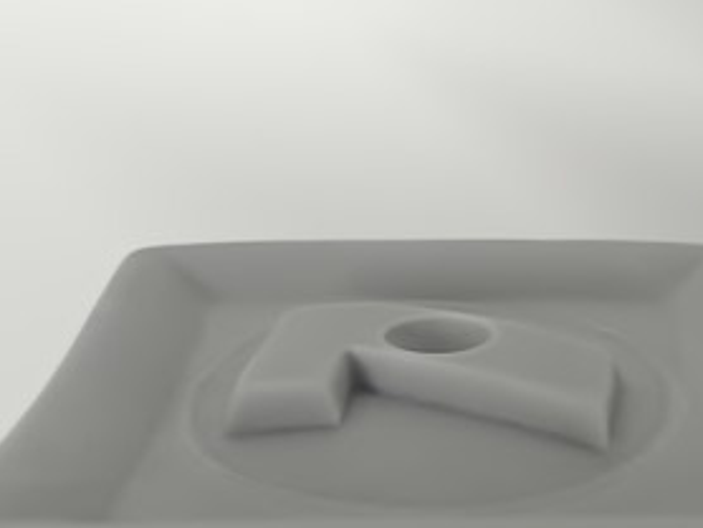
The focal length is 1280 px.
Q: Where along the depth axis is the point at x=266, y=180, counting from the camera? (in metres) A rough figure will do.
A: 0.23
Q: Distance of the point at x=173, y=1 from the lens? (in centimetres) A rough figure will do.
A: 22
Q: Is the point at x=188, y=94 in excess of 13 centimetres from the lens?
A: Yes.
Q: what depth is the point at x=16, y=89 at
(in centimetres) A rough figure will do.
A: 23
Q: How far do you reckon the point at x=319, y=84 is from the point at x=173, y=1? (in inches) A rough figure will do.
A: 1
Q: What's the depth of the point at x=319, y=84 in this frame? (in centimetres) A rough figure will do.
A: 22
